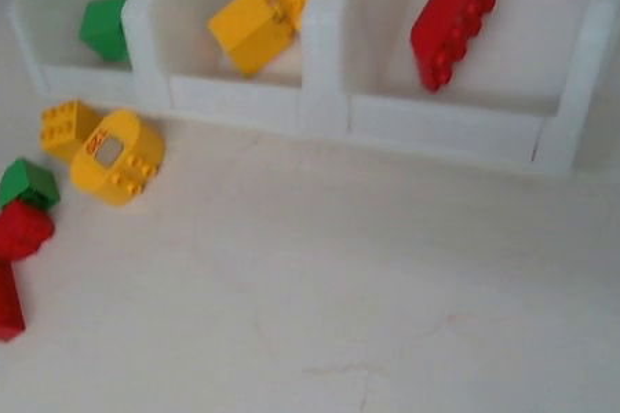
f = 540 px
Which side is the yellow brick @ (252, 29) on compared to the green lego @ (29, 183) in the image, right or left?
Right.
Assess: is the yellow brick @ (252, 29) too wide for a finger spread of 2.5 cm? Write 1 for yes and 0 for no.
1
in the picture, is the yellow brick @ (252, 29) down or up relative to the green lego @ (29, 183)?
Up.
